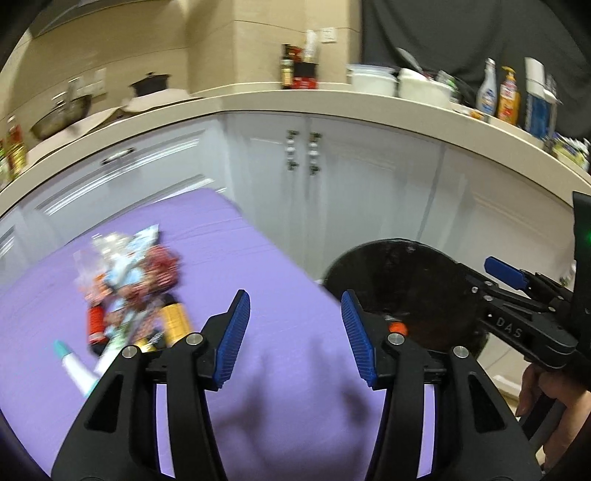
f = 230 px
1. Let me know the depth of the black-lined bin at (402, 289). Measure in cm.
The camera is 42.2 cm from the black-lined bin at (402, 289).
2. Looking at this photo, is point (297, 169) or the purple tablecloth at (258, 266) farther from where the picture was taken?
I'd go with point (297, 169).
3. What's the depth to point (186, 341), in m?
Close to 0.072 m.
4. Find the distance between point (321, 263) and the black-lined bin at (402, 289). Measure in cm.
Around 38.4 cm.
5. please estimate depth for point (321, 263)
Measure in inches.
Approximately 30.8 in.
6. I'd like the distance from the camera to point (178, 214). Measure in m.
It's about 0.333 m away.
